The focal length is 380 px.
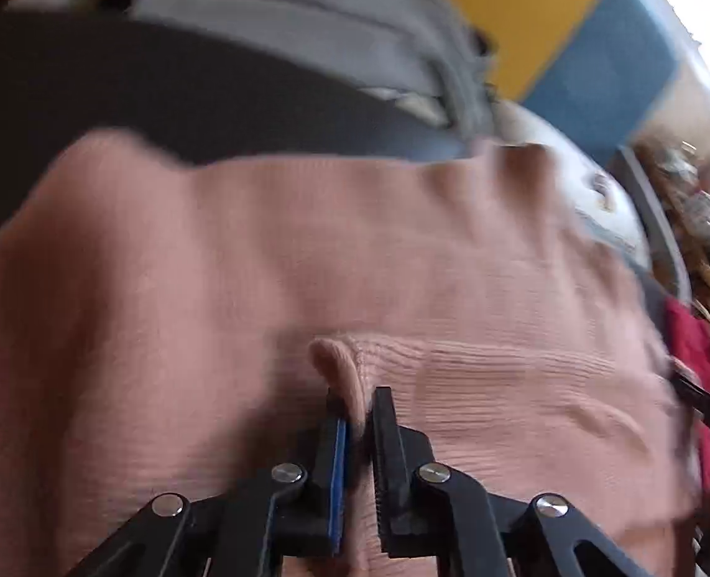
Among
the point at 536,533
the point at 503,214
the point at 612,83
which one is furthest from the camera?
the point at 612,83

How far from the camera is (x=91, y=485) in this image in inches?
3.15

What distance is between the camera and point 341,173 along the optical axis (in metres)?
0.17

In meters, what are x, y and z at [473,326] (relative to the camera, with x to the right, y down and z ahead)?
(0.055, 0.018, 0.172)

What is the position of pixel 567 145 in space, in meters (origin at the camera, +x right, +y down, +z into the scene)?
(0.418, -0.282, 0.638)

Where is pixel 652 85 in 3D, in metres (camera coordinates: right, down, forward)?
(0.760, -0.525, 0.662)

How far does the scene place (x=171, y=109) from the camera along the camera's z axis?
6.09 inches

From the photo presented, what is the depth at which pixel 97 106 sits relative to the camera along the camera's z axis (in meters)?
0.14

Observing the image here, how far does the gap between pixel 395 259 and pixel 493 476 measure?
10.4 cm

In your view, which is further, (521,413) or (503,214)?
(503,214)

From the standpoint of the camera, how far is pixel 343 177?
17.3 centimetres

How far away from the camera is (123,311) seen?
0.10 meters

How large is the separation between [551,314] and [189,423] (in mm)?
196

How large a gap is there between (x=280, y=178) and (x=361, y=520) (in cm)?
13.7

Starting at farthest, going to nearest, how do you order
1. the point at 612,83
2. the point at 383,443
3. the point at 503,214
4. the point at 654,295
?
the point at 612,83, the point at 654,295, the point at 503,214, the point at 383,443

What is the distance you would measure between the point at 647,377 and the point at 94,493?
348 millimetres

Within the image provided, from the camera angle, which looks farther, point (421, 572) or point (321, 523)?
point (421, 572)

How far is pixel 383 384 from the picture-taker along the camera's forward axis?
5.23 inches

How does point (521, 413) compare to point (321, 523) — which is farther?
point (521, 413)

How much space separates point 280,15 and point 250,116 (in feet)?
0.96

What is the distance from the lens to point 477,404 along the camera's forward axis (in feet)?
0.51

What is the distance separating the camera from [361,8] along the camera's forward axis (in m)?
0.40

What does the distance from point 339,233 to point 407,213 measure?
0.135 ft
